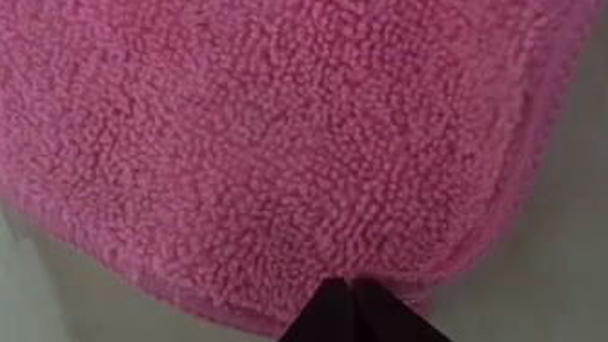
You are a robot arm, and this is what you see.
| the spot at x=115, y=91 z-depth | 12.0 cm |
| the spot at x=443, y=53 depth (from camera) | 10.7 cm |
| distance from the spot at x=264, y=293 to the spot at x=122, y=308 | 3.6 cm |
